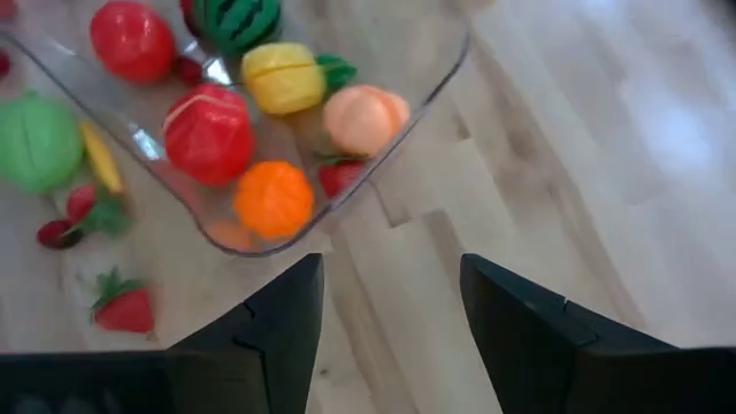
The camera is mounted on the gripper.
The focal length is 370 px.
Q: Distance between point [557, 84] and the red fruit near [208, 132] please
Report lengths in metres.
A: 0.270
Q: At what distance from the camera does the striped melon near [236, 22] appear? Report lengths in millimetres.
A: 255
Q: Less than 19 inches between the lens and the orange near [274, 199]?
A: Yes.
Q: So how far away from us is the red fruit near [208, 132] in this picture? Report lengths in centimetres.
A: 22.9
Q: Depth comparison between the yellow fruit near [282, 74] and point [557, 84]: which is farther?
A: point [557, 84]
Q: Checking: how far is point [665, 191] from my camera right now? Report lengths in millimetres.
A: 286
